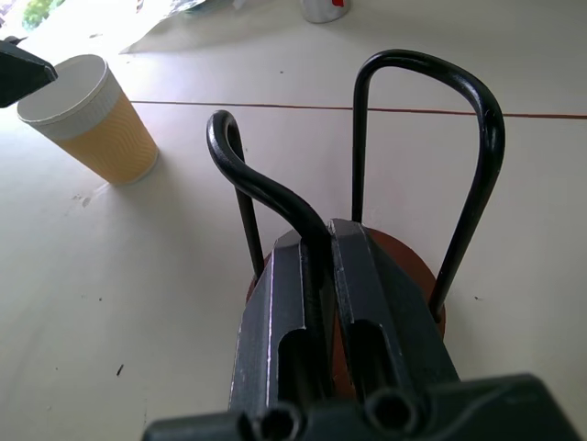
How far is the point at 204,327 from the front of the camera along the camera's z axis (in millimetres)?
213

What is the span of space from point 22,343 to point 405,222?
258 mm

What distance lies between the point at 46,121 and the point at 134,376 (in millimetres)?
183

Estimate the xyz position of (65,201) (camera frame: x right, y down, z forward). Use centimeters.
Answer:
(-19.5, -1.6, 31.4)

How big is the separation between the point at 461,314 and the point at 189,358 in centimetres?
14.8

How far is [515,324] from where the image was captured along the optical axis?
0.17 metres

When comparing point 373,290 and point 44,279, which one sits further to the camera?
point 44,279

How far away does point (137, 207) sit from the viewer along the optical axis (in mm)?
290

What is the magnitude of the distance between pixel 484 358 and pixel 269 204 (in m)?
0.14

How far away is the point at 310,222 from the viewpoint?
0.267ft

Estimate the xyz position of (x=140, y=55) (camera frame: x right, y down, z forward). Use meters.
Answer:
(-0.170, -0.189, 0.411)

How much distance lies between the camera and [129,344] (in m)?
0.22

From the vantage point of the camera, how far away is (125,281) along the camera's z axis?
248 mm

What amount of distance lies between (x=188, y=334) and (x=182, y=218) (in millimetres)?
92

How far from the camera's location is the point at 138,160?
0.993 ft

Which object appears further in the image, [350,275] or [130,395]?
[130,395]

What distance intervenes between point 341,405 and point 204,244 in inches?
8.10

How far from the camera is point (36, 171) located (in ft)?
1.13

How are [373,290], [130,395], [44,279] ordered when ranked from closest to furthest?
1. [373,290]
2. [130,395]
3. [44,279]

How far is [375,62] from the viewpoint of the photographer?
0.11 metres

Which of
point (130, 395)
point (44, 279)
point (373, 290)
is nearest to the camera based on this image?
point (373, 290)

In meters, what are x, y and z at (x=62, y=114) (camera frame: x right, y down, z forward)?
(-0.160, -0.075, 0.253)

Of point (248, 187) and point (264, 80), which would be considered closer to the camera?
point (248, 187)
